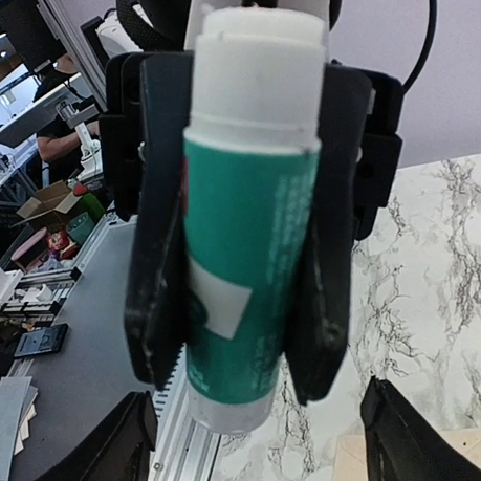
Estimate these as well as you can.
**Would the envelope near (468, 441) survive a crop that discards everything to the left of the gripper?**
Yes.

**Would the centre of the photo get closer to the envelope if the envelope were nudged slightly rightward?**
No.

